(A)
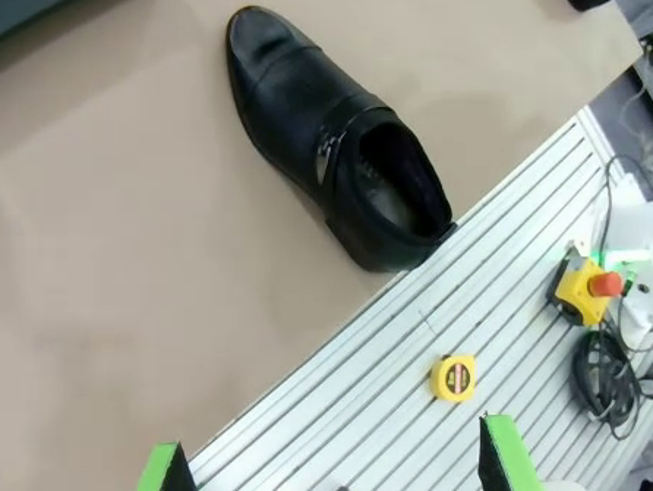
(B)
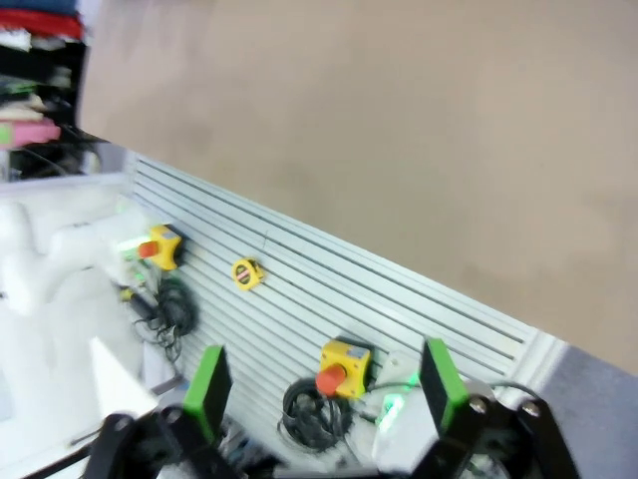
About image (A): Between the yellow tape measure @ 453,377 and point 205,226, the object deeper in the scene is the yellow tape measure @ 453,377.
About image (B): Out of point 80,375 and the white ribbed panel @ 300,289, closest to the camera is the white ribbed panel @ 300,289.
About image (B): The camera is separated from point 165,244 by 30 in.
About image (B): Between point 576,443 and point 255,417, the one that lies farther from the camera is point 576,443.
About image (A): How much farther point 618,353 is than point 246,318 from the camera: 13 in.
